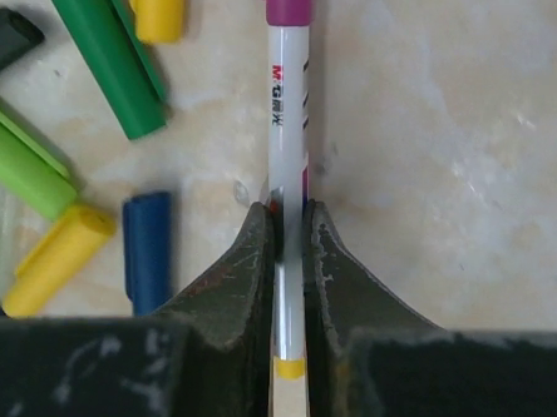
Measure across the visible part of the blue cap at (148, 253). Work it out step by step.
True size ~ 1.2 cm
Edge pixels: (124, 253), (169, 253)
Size in the image = 169 - 124 = 45 px
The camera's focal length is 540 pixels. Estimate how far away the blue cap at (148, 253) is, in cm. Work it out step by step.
Depth = focal length * true size / size in the image = 540 * 1.2 / 45 = 14.4 cm
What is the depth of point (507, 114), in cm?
14.0
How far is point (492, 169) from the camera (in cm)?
14.4
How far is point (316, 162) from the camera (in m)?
0.147
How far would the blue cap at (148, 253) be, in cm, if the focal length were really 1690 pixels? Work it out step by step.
Depth = focal length * true size / size in the image = 1690 * 1.2 / 45 = 45.1 cm
